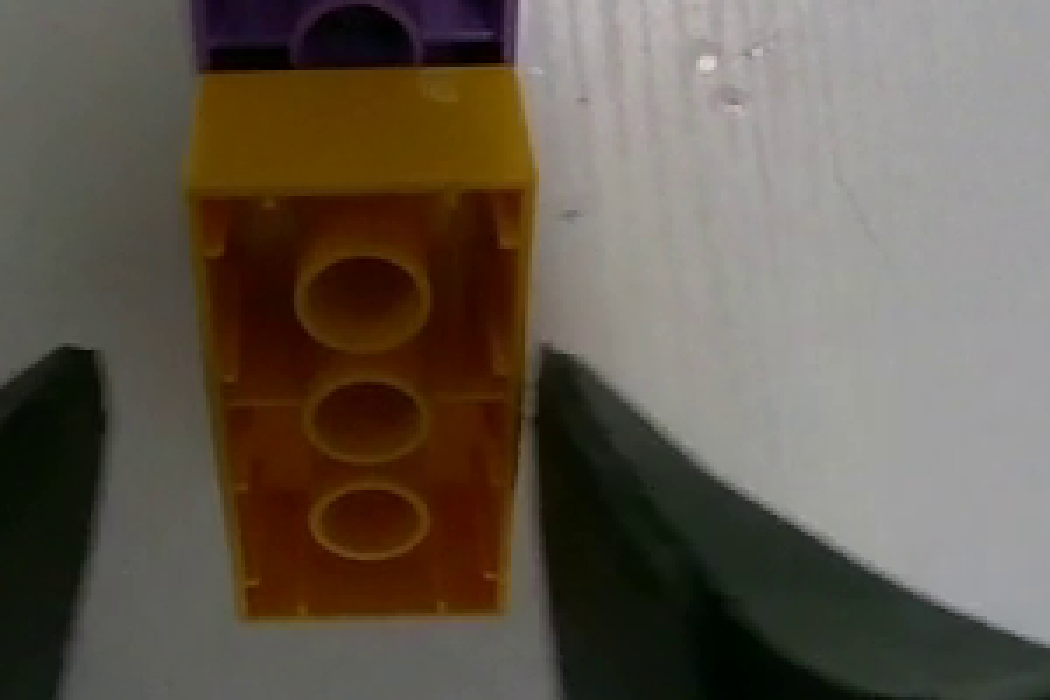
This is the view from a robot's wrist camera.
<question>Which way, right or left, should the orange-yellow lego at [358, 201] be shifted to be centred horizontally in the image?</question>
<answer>Right.</answer>
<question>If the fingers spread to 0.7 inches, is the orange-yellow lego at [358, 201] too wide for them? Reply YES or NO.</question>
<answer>YES.</answer>
